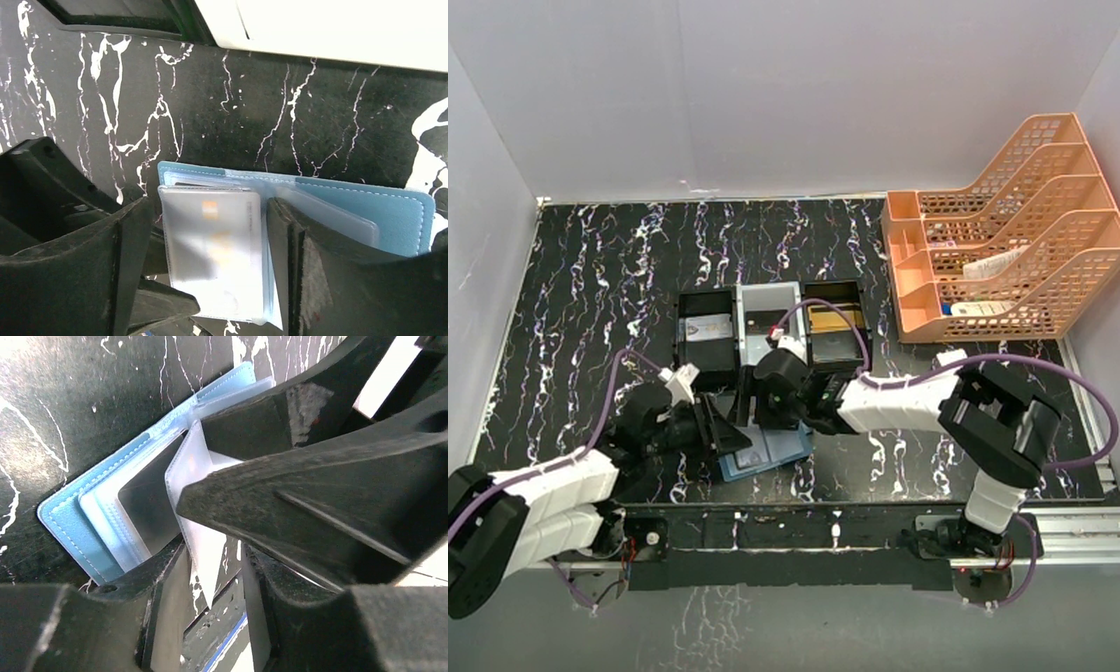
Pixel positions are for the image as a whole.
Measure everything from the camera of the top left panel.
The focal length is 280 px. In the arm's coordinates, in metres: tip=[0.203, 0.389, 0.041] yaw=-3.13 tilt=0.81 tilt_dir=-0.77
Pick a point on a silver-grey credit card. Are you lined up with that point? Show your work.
Silver-grey credit card: pixel (209, 230)
Spot straight below the gripper: (209, 201)
Offset right in the picture ≈ 0.005 m
Offset up in the picture ≈ -0.012 m
Picture right, in the arm's axes = (cos(yaw), sin(yaw)) = (cos(-3.13), sin(-3.13)) = (-1.000, -0.012)
Picture up, in the arm's axes = (-sin(yaw), cos(yaw)) = (0.012, -1.000)
Move = offset right × picture right + offset up × picture up = 0.005 × (-1.000, -0.012) + (-0.012) × (0.012, -1.000) = (-0.005, 0.012) m
Goal = tip + move = (0.203, 0.389) + (-0.005, 0.012) = (0.198, 0.401) m
Length of the move = √((-0.005)² + 0.012²) = 0.013 m
Lined up (within 0.02 m)? 0.013 < 0.02, so yes
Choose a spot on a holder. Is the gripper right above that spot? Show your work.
Holder: pixel (399, 217)
Spot straight below the gripper: (209, 201)
Offset right in the picture ≈ 0.085 m
Offset up in the picture ≈ 0.008 m (measured in the arm's xy plane; from this camera angle, the point appears below the landing spot)
Picture right, in the arm's axes = (cos(yaw), sin(yaw)) = (cos(-3.13), sin(-3.13)) = (-1.000, -0.012)
Picture up, in the arm's axes = (-sin(yaw), cos(yaw)) = (0.012, -1.000)
Move = offset right × picture right + offset up × picture up = 0.085 × (-1.000, -0.012) + 0.008 × (0.012, -1.000) = (-0.085, -0.009) m
Goal = tip + move = (0.203, 0.389) + (-0.085, -0.009) = (0.118, 0.380) m
Length of the move = √((-0.085)² + (-0.009)²) = 0.085 m
Lined up (within 0.02 m)? 0.085 ≥ 0.02, so no
